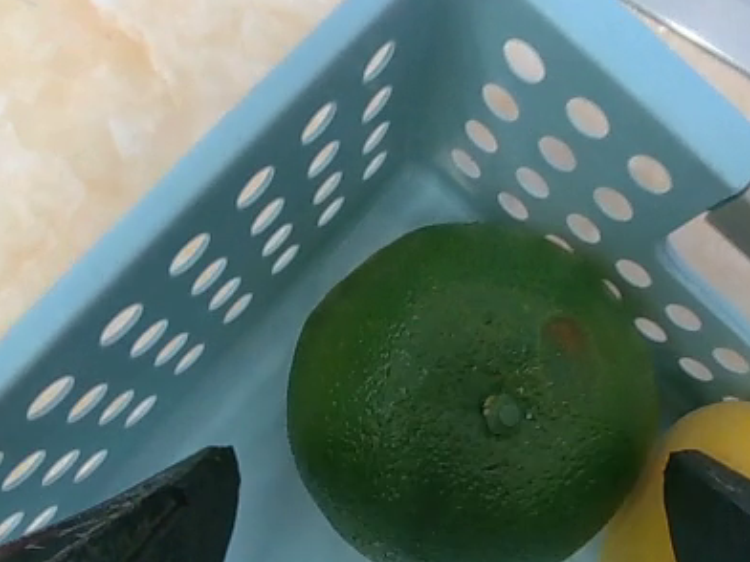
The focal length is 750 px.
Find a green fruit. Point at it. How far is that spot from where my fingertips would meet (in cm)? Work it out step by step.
Where the fingertips would meet: at (451, 463), depth ≈ 14.9 cm
Green fruit: at (473, 392), depth ≈ 13.2 cm
Forward = object depth − fingertip depth = 13.2 − 14.9 = -1.7 cm
Right of the fingertips ≈ 0.4 cm
Down from the fingertips ≈ -1.5 cm
Distance = √(forward² + right² + down²) = √((-1.7)² + 0.4² + (-1.5)²) = 2.3 cm
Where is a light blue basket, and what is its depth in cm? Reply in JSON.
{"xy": [477, 86], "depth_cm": 14.3}
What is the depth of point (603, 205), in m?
0.15
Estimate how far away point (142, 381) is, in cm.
14.4
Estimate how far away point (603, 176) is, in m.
0.14
